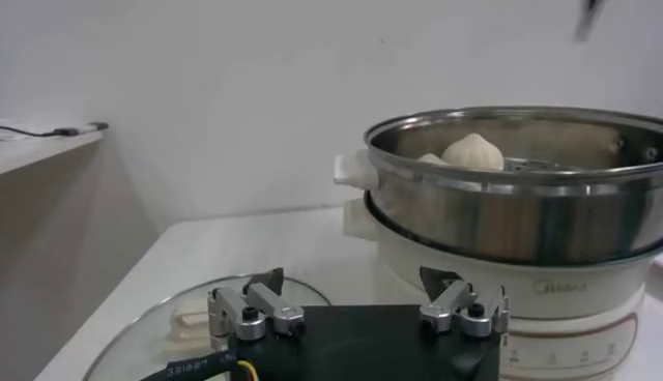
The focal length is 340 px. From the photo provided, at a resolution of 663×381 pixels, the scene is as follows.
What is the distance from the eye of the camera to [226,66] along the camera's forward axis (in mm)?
642

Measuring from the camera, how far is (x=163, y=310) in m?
0.474

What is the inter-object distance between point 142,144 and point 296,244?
1.251ft

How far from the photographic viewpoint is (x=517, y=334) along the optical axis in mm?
279

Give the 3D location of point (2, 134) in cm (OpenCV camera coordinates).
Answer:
(-59.2, -11.2, 61.0)

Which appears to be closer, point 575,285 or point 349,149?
point 575,285

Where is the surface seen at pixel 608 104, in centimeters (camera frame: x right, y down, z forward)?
(56.1, -18.6, 68.5)

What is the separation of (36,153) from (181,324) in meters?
0.375

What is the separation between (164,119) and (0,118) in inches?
12.25

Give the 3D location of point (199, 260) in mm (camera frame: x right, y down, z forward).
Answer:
(-231, 112, 594)

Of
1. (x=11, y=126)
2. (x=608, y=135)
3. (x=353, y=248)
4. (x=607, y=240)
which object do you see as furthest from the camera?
(x=11, y=126)

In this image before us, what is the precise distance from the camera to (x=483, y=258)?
10.36 inches

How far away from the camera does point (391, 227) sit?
0.323 metres

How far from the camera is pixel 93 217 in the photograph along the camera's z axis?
2.426 feet

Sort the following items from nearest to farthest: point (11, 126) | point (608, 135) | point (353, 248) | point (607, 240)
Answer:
point (607, 240) → point (608, 135) → point (353, 248) → point (11, 126)

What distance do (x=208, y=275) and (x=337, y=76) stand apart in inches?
16.86

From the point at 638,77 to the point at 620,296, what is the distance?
2.055ft

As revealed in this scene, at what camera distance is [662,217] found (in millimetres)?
246

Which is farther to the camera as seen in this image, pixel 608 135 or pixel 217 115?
pixel 217 115

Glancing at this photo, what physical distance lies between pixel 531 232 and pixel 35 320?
1.080 meters

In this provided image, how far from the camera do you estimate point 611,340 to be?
0.928ft

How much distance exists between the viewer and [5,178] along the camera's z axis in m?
0.697

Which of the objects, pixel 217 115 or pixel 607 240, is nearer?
pixel 607 240
